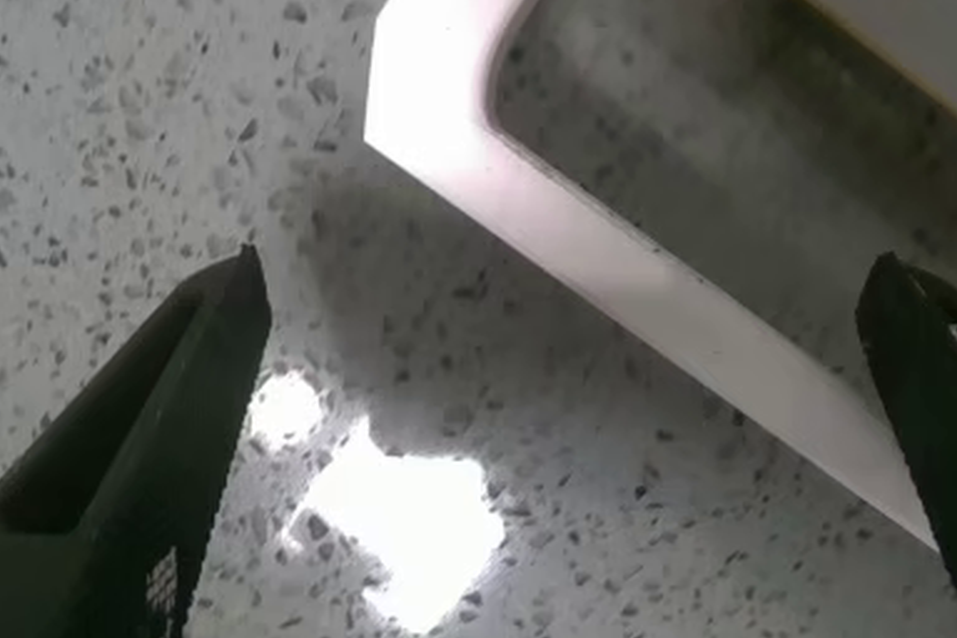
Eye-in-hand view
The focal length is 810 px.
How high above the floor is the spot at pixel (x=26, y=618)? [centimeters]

Approx. 8.5cm.

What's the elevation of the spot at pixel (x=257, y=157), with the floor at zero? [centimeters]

Approx. 0.0cm.

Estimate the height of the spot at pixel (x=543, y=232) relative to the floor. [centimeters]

Approx. 3.7cm.

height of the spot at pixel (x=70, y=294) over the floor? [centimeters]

Approx. 0.0cm.

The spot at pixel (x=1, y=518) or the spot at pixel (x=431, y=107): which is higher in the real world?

The spot at pixel (x=1, y=518).

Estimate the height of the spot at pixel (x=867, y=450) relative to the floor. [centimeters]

Approx. 2.9cm.

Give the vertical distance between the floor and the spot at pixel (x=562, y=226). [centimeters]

Approx. 3.7cm.

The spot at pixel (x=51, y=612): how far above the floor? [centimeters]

Approx. 8.4cm.

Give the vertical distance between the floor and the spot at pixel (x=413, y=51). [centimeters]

Approx. 3.8cm.

